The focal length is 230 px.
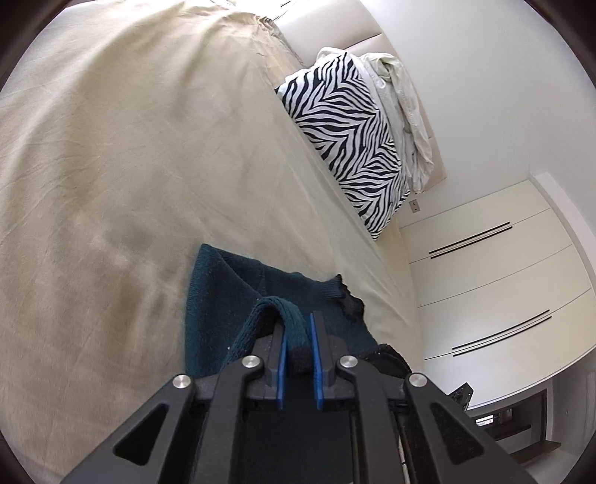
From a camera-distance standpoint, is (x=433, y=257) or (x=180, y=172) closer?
(x=180, y=172)

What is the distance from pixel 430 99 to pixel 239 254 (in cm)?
200.9

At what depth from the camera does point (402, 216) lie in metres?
2.210

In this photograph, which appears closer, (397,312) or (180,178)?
(180,178)

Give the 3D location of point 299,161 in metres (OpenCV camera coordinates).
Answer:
(0.004, -0.178, 0.419)

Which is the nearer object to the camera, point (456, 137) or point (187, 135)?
point (187, 135)

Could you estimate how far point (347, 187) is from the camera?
0.682 m

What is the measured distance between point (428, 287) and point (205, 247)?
211.5 centimetres

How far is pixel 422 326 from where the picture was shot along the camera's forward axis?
1680 mm

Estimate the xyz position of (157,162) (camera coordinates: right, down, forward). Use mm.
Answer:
(-111, -73, 147)

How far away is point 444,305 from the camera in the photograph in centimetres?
164.2

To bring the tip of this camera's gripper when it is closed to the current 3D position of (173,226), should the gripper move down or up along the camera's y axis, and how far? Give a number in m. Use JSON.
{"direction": "up", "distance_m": 0.055}

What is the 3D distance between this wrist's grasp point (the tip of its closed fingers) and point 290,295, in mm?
117

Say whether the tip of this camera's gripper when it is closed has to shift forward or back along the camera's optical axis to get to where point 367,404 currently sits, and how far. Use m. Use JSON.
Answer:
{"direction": "back", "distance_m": 0.078}

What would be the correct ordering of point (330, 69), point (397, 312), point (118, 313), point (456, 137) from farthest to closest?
point (456, 137) > point (397, 312) > point (330, 69) > point (118, 313)

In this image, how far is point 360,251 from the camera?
54.8 centimetres

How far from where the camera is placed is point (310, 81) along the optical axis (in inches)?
19.70

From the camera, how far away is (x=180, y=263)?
145 millimetres

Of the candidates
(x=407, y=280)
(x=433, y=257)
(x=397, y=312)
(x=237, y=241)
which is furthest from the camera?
(x=433, y=257)

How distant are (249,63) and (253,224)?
45.5cm

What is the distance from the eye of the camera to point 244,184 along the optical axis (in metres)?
0.245

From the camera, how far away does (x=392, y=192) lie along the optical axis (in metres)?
0.748

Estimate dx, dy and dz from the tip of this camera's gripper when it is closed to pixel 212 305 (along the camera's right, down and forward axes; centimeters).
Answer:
(-6.2, 0.3, 2.5)

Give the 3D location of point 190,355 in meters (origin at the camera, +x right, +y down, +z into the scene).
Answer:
(-0.070, 0.067, 0.128)

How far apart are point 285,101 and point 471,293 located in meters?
1.974

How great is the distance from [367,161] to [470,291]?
5.453 feet

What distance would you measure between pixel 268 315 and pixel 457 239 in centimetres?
235.1
